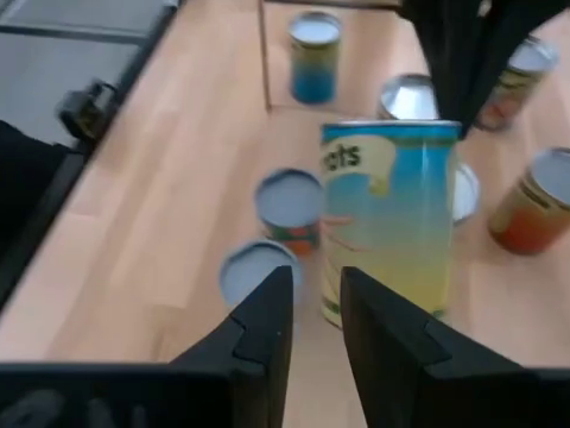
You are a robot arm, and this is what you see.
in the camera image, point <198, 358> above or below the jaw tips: below
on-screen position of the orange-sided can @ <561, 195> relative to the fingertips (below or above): above
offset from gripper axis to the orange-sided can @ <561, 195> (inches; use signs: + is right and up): 9.3, -1.9
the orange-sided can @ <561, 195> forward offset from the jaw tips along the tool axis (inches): 8.9
